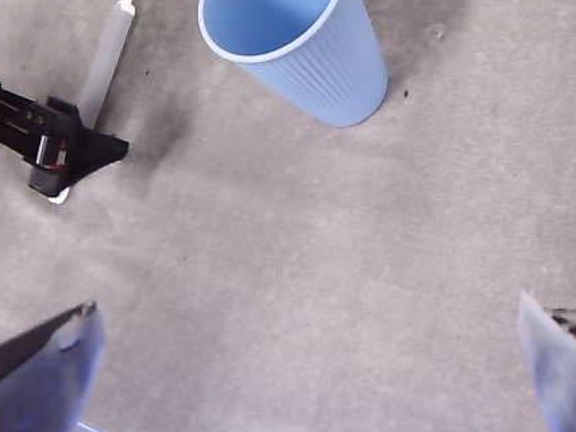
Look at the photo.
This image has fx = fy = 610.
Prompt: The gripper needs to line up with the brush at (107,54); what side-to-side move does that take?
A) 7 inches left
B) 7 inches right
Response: A

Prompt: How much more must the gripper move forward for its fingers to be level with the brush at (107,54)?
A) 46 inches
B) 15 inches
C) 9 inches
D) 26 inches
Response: B

